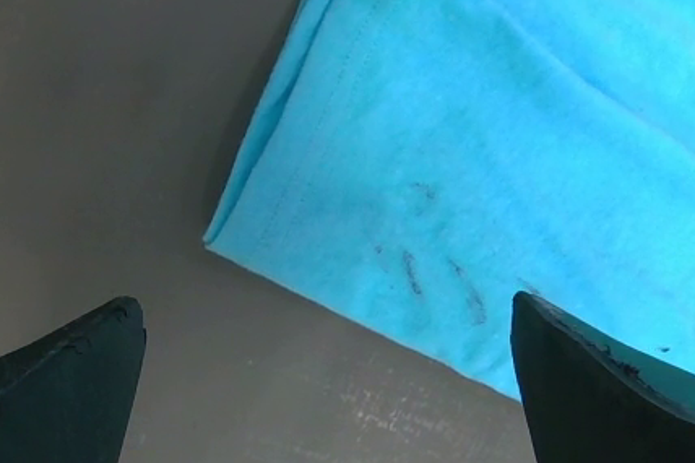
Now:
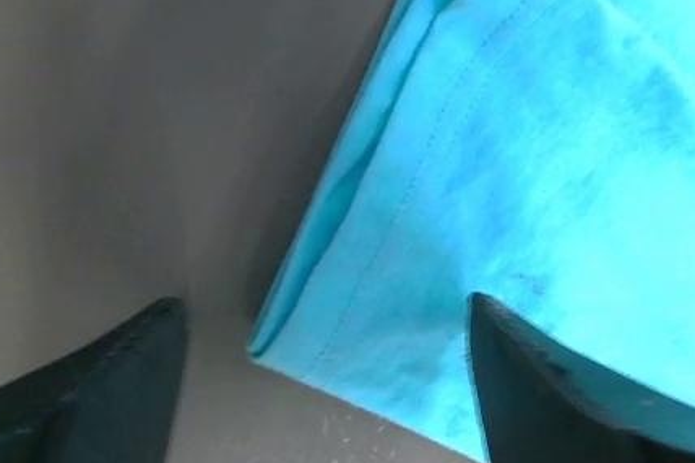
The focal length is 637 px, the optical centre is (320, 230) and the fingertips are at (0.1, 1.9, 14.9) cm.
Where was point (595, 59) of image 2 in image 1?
[455, 15]
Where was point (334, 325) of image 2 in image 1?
[270, 215]
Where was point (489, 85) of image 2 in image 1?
[381, 38]
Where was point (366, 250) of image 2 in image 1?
[291, 160]
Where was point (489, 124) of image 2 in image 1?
[383, 68]
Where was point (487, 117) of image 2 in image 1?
[381, 63]
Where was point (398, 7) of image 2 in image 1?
out of view
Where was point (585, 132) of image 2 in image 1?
[457, 74]
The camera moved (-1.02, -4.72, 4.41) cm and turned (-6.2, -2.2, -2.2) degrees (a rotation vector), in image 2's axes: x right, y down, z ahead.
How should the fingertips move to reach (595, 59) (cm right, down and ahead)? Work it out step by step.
Match in image 1: (455, 15)
Lens distortion: small
Corrected for the turn = (455, 15) rotated by (6.2, 2.2, 2.2) degrees = (497, -61)
Shift in y = -61 − 59 = -120 px
Pixels from centre = -61 − 230 = -291 px
Depth = (focal length × move down − pixels from centre × move ahead) ÷ shift = (637 × (-4.72) − (-291) × 4.41) ÷ (-120) = (-3006.64 − (-1283.31)) ÷ (-120) = -1723.33 ÷ (-120) = 14.4 cm
Right of the camera = (x − centre x) × depth ÷ focal length = (595 − 320) × 14.4 ÷ 637 = 6.2 cm
Down from the camera = (y − centre y) × depth ÷ focal length = (59 − 230) × 14.4 ÷ 637 = -3.9 cm
From the fingertips = (right, down, depth) − fingertips = (6.2, -3.9, 14.4) − (0.1, 1.9, 14.9) = (6.1, -5.8, -0.5) cm
Would the fingertips close on that exact spot? no
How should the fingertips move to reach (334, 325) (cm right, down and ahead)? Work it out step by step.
Match in image 1: (270, 215)
Lens distortion: small
Corrected for the turn = (270, 215) rotated by (6.2, 2.2, 2.2) degrees = (296, 144)
Shift in y = 144 − 325 = -181 px
Pixels from centre = 144 − 230 = -86 px
Depth = (focal length × move down − pixels from centre × move ahead) ÷ shift = (637 × (-4.72) − (-86) × 4.41) ÷ (-181) = (-3006.64 − (-379.26)) ÷ (-181) = -2627.38 ÷ (-181) = 14.5 cm
Right of the camera = (x − centre x) × depth ÷ focal length = (334 − 320) × 14.5 ÷ 637 = 0.3 cm
Down from the camera = (y − centre y) × depth ÷ focal length = (325 − 230) × 14.5 ÷ 637 = 2.2 cm
From the fingertips = (right, down, depth) − fingertips = (0.3, 2.2, 14.5) − (0.1, 1.9, 14.9) = (0.2, 0.3, -0.4) cm
Would the fingertips close on that exact spot? yes
